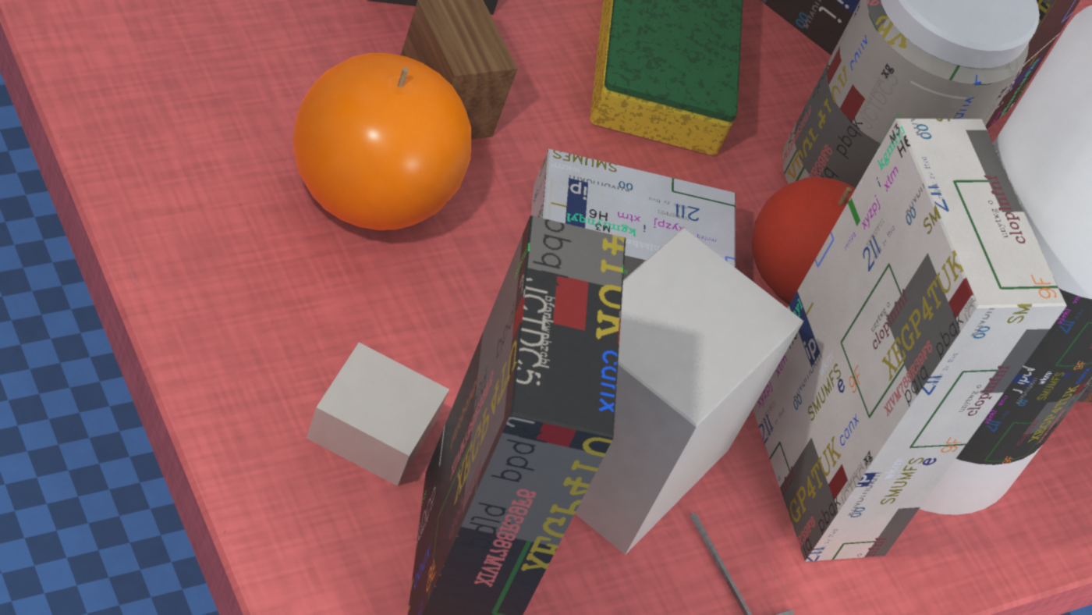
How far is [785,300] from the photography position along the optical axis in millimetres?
1037

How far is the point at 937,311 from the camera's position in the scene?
83.8cm

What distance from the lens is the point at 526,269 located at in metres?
0.779

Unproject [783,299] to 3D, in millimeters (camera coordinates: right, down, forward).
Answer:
(111, -4, 1037)

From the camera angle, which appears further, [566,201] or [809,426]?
[566,201]

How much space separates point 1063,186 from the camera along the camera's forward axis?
2.742ft

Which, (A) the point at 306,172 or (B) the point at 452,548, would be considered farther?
(A) the point at 306,172

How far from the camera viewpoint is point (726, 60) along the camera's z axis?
1080mm

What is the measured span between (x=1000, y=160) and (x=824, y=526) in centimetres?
17.3

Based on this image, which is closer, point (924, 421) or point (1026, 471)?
point (924, 421)

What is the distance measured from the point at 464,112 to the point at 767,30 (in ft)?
0.786

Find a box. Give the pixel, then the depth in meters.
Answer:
[681,382], 0.863 meters

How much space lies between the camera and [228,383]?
92.3 centimetres

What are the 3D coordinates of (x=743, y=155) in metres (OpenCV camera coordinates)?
(0.097, -0.074, 1.089)

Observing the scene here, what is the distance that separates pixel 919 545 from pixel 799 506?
61mm

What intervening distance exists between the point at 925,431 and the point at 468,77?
0.272 m

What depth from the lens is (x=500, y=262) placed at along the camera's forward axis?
1.004 metres

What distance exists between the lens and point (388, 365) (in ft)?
3.028
